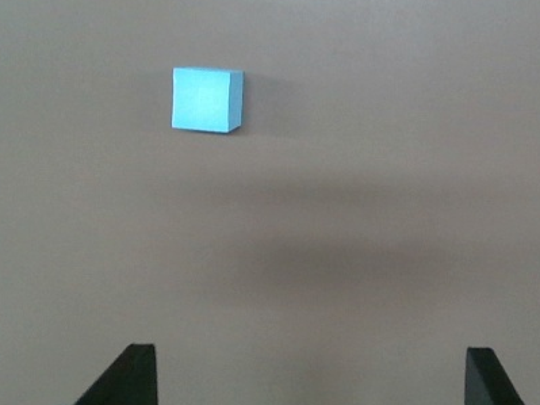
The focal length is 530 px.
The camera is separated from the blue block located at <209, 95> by 53 cm.
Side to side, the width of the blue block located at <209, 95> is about 7 cm.
